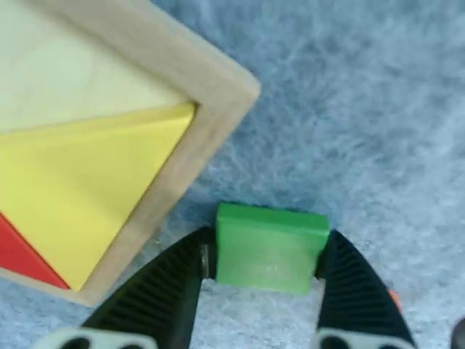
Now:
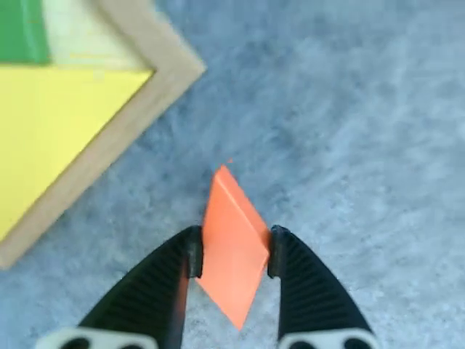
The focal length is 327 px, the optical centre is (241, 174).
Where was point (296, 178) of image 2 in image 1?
[386, 182]
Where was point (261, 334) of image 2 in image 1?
hidden
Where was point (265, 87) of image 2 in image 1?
[339, 91]
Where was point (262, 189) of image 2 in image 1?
[344, 199]
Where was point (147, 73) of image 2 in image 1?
[192, 113]
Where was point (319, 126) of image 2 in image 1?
[414, 122]
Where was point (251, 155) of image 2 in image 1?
[327, 168]
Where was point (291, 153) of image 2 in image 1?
[379, 158]
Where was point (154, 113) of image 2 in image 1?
[208, 153]
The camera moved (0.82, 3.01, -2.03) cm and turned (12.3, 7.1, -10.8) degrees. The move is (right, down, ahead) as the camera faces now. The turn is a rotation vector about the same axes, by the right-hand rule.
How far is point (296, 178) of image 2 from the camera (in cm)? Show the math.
Same point in image 1: (386, 182)
Lens distortion: small
Without the rotation = (386, 182) rotated by (-12.3, -7.1, 10.8) degrees = (334, 275)
Parallax in y = 275 - 178 = 97 px
Pixels from centre = 275 - 174 = 101 px
Depth = (focal length * move down - pixels from centre * move ahead) / parallax = (327 * 3.01 - 101 * (-2.03)) / 97 = (984.27 - (-205.03)) / 97 = 1189.3 / 97 = 12.3 cm
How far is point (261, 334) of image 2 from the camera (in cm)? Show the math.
Same point in image 1: hidden, so can't triangulate
Depth ~ 16.2 cm
